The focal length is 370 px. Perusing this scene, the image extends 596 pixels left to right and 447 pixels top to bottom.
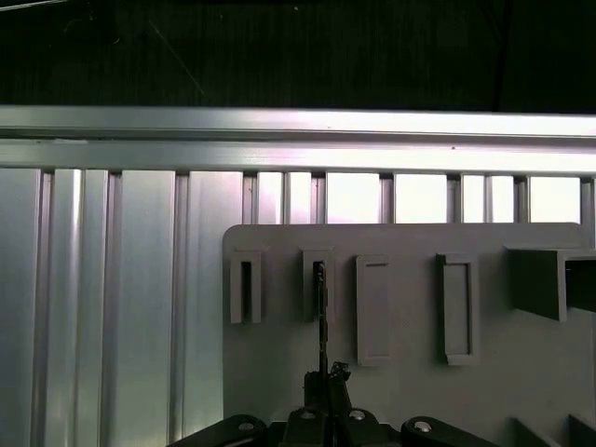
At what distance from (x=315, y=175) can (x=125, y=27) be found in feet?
3.576

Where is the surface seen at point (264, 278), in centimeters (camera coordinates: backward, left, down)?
(-20.1, 1.8, 2.8)

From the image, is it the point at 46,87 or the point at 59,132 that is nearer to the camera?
the point at 59,132

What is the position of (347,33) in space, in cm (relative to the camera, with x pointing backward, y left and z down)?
(-103.2, -14.1, -54.9)

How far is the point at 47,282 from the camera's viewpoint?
0.684ft

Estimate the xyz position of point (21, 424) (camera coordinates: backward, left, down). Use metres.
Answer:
(-0.207, 0.157, 0.112)

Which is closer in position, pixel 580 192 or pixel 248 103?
pixel 580 192

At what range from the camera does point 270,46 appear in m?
1.028

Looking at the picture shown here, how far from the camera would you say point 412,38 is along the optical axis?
1033 mm

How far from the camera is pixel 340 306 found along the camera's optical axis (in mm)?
205

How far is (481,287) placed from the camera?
0.676ft

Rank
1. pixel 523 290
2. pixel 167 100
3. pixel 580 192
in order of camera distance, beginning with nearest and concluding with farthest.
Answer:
pixel 523 290 < pixel 580 192 < pixel 167 100

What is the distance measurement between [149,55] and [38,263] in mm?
996

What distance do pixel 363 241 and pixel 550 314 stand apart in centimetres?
9.6

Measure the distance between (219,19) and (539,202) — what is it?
3.482ft

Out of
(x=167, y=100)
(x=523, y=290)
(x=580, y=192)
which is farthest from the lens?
(x=167, y=100)

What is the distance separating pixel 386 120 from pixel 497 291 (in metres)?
0.116

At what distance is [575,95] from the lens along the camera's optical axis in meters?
1.034

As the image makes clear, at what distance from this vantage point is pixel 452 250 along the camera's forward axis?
206 millimetres

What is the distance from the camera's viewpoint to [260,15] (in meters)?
1.031

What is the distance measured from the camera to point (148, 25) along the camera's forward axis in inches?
40.44

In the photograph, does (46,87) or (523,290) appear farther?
(46,87)

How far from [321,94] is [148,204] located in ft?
2.957
